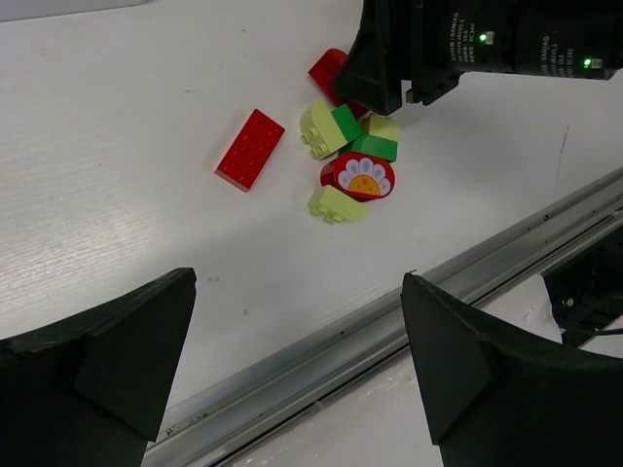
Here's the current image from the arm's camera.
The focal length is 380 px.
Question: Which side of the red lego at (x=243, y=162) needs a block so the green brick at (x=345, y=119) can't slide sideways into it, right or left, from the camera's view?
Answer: right

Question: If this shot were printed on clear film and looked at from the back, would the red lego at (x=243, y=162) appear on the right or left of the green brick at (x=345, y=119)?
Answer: right

